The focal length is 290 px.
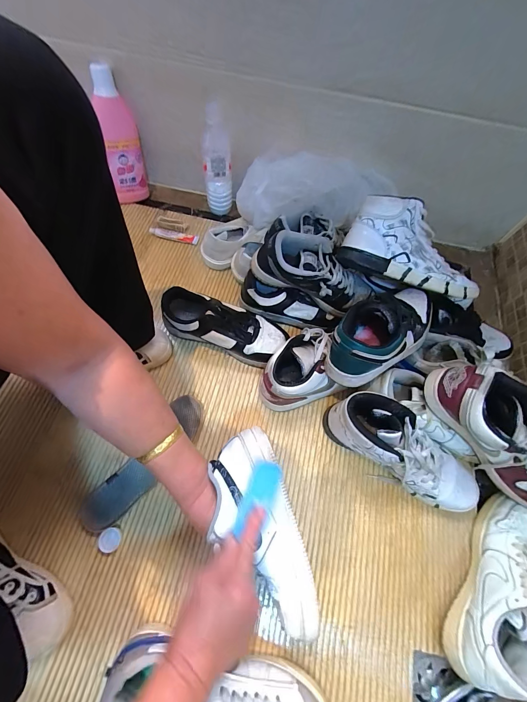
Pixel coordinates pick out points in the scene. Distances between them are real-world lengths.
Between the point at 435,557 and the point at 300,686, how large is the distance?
0.885 ft

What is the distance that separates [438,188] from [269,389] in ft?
2.293

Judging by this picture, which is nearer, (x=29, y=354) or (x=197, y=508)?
(x=29, y=354)

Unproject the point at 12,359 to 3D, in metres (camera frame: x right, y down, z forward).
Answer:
(-0.216, 0.007, 0.249)

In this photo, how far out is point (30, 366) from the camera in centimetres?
26.5

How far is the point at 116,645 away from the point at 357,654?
34.7 centimetres

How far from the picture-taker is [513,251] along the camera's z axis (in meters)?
0.758

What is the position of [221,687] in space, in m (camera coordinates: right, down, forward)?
(-0.049, 0.392, 0.337)

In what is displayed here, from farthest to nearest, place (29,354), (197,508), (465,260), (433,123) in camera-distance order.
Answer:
(465,260) > (433,123) > (197,508) > (29,354)

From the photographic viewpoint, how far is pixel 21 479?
50.6 cm

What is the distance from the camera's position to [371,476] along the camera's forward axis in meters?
0.520

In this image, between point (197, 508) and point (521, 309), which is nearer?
point (197, 508)

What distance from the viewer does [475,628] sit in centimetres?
38.5

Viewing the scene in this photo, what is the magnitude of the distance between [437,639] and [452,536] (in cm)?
14.2

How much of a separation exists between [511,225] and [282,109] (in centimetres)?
65.2

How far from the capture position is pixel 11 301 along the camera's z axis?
0.211 metres

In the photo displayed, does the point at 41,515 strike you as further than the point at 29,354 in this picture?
Yes

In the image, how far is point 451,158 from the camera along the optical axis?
0.680 metres

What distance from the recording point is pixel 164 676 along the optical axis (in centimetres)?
24.4

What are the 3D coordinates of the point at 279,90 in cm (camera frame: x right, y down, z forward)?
(3.5, -55.9, 62.2)

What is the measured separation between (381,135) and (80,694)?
111.1cm

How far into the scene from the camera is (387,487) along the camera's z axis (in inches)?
20.21

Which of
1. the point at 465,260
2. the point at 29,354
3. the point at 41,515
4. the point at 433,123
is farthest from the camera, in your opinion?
the point at 465,260
